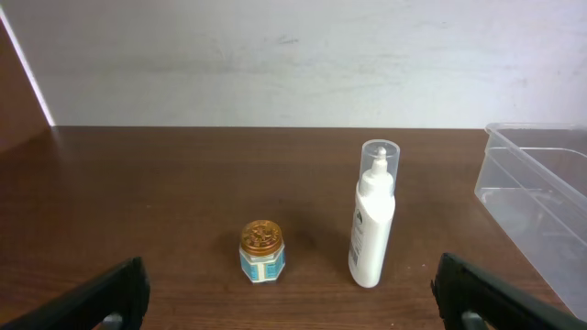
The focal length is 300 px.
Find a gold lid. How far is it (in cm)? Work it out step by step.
Pixel: (261, 241)
Endpoints: (241, 238), (282, 238)
Size in the image = 282 − 241 = 41 px
Actual size ≈ 3.8 cm
Distance from the camera = focal length × actual size ÷ size in the image = 300 × 3.8 ÷ 41 = 27.8 cm
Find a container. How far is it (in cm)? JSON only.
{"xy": [530, 189], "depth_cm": 31.1}
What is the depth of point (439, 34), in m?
0.53
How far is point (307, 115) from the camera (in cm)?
62.2
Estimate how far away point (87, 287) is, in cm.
7.1
